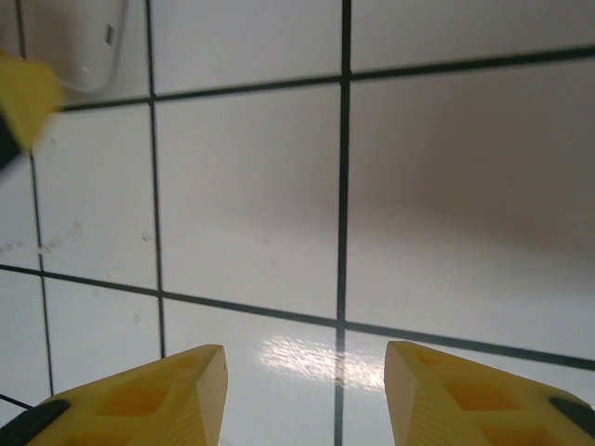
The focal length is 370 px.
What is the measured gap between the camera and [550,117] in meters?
0.118

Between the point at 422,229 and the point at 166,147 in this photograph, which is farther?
the point at 166,147

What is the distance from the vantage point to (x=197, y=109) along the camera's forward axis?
0.564ft

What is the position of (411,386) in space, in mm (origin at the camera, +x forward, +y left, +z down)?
(72, -22, 31)

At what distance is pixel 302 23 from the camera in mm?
147

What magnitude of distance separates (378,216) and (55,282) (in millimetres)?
207

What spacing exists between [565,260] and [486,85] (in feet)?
0.210

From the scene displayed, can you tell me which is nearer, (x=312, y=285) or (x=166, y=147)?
(x=312, y=285)

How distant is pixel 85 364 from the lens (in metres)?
0.226

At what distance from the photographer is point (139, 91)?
0.184 metres

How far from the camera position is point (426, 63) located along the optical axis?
130 mm

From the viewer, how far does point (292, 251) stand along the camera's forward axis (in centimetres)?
16.0

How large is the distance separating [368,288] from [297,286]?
32 mm

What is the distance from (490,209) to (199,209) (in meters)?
0.125

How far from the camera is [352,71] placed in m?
0.141

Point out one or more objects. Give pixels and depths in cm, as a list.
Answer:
- white case (85, 47): 19.6 cm

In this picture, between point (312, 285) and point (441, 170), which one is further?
point (312, 285)

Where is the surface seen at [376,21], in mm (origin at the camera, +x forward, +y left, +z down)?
(136, -30, -76)
